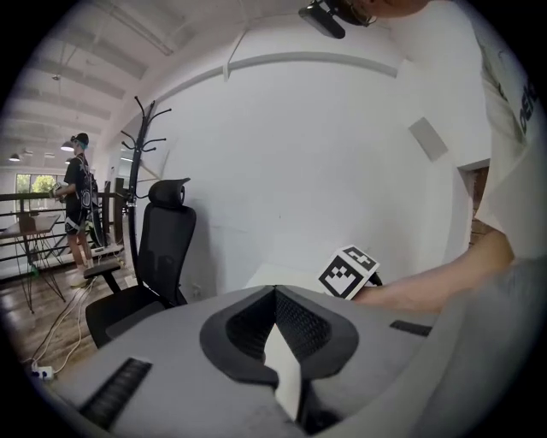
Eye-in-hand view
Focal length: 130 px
(1) Estimate the camera's range to the black office chair at x=161, y=248. Give it in inches. A rough figure will do.
Solution: ~22 in
(2) Identify whichever of the surface at x=294, y=262 and the surface at x=198, y=140 lies farther from the camera.
Solution: the surface at x=198, y=140
(3) The surface at x=258, y=248 vs the surface at x=345, y=239, which is nearer the lens?
Solution: the surface at x=345, y=239
(4) Please report the distance between the lens and the surface at x=218, y=232. Give it in inches. A rough figure will do.
Solution: ~31 in
(5) The black office chair at x=161, y=248 is how far from the surface at x=294, y=262 (inches)? A rough figure will do.
Solution: ~29 in
(6) I want to know how far the surface at x=345, y=239 is from the surface at x=198, y=140. Give it in inches. A rough figure will do.
Solution: ~46 in
(7) Kindly provide the distance between the surface at x=258, y=248 and the surface at x=218, y=232. Give it in inches. A rough figure will do.
Solution: ~11 in
(8) Range to the surface at x=206, y=207 (inches)? A rough figure will do.
Solution: ~31 in
